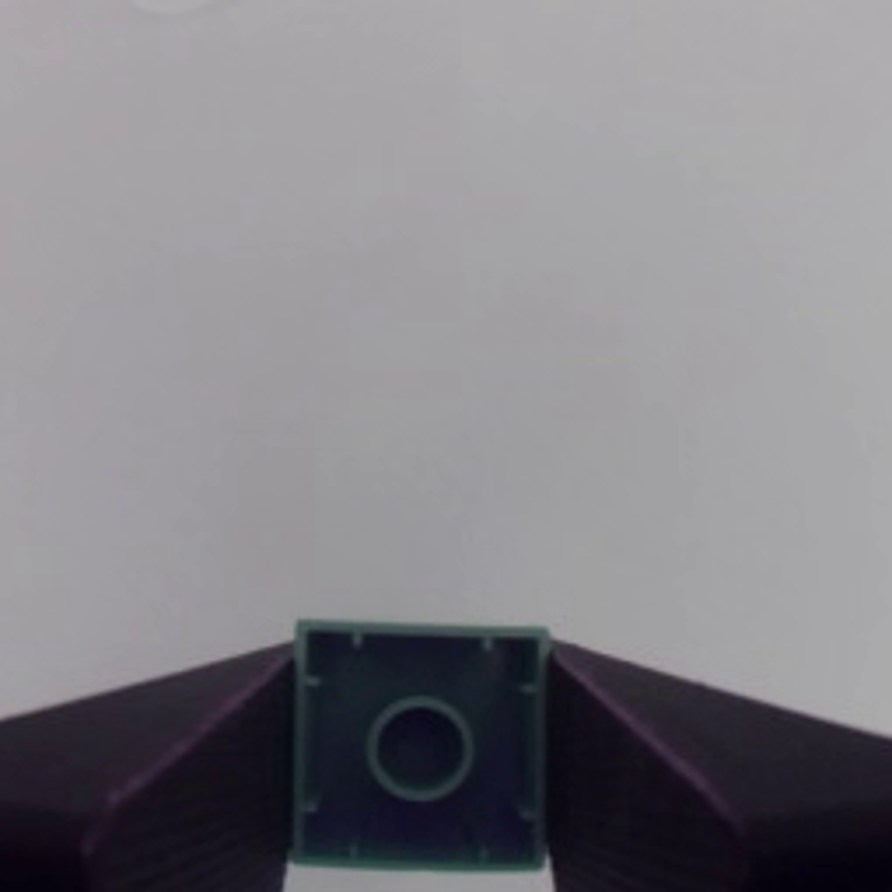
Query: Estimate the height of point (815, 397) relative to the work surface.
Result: Around 0.0 centimeters
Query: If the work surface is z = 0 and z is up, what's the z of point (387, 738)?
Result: Around 5.6 centimeters
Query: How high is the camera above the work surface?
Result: Around 15.3 centimeters
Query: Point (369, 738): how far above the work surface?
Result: Around 5.8 centimeters
